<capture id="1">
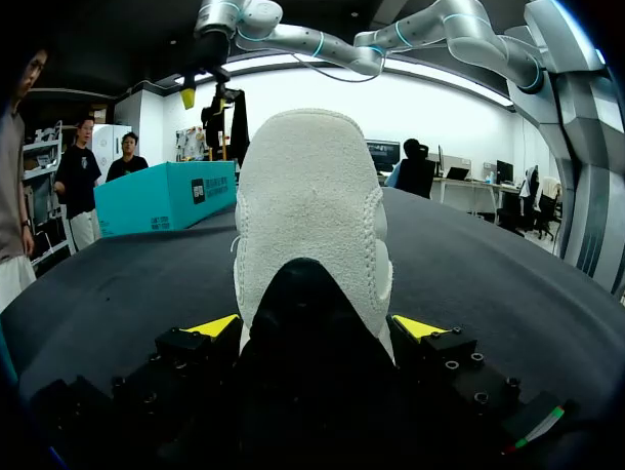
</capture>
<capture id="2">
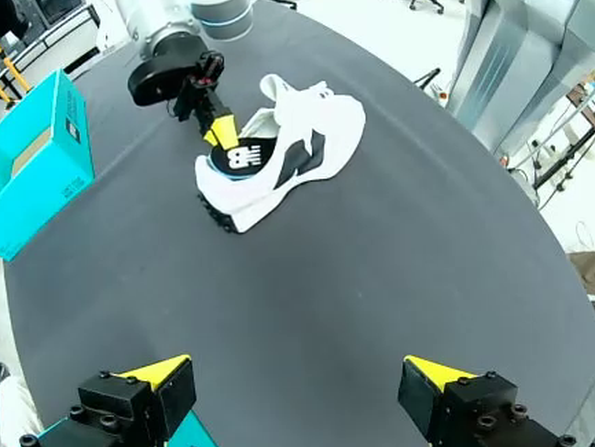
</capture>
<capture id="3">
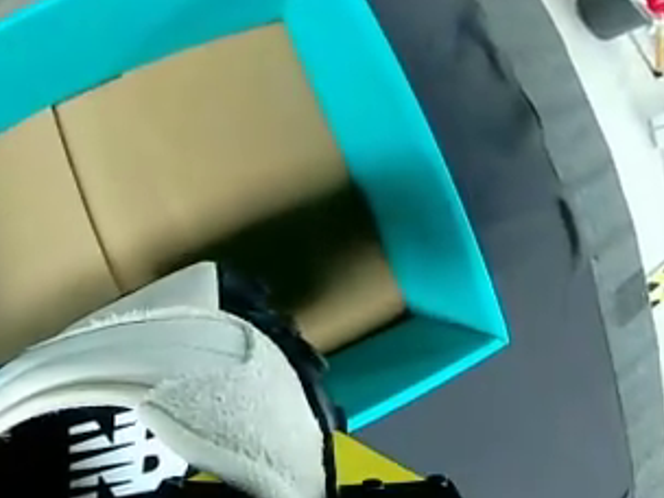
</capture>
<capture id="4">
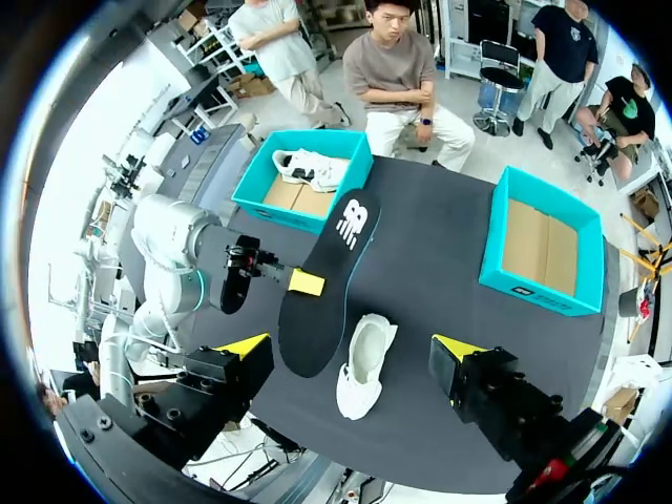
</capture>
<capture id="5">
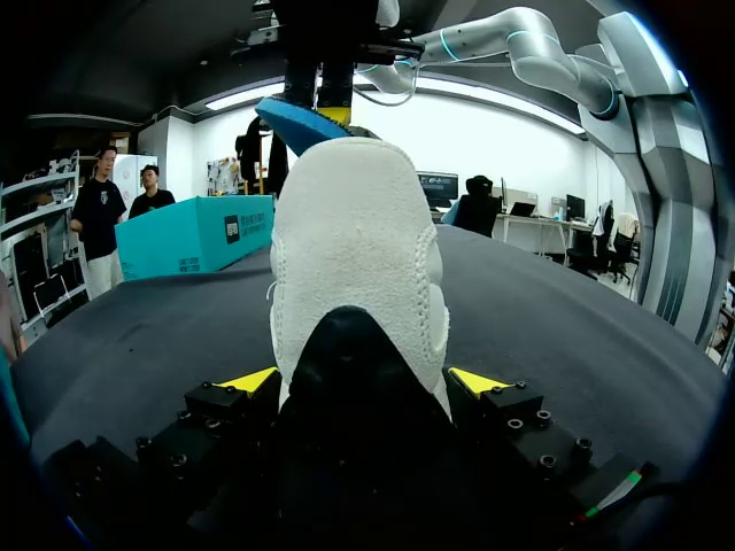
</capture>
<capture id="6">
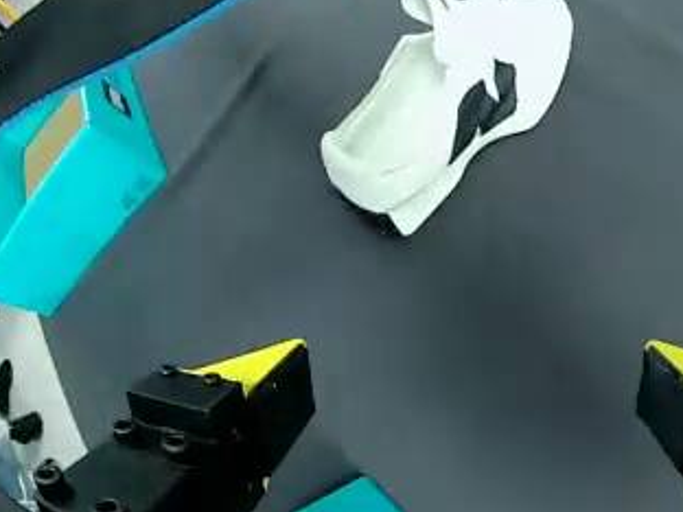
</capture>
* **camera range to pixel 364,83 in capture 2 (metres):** 0.54
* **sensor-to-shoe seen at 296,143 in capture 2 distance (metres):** 0.37
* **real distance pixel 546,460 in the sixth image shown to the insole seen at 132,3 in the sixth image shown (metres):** 0.40
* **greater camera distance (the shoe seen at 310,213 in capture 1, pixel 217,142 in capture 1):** pixel 217,142 in capture 1
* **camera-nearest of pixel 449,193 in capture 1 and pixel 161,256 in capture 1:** pixel 161,256 in capture 1
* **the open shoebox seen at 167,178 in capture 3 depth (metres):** 0.34
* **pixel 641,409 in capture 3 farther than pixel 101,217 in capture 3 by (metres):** 0.14
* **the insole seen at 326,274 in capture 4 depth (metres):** 0.27
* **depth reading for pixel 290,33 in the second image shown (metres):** 0.63
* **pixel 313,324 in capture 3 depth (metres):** 0.37
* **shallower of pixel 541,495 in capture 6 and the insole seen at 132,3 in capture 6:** insole seen at 132,3 in capture 6
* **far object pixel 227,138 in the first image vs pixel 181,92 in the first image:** pixel 227,138 in the first image
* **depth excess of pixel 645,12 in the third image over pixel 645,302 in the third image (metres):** 0.67
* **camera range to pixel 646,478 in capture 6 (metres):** 0.29
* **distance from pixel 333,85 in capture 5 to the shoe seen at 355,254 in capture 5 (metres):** 0.13
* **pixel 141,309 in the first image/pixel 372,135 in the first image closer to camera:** pixel 141,309 in the first image
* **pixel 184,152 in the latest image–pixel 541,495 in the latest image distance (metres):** 0.53
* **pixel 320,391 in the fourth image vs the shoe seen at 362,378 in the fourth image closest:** shoe seen at 362,378 in the fourth image
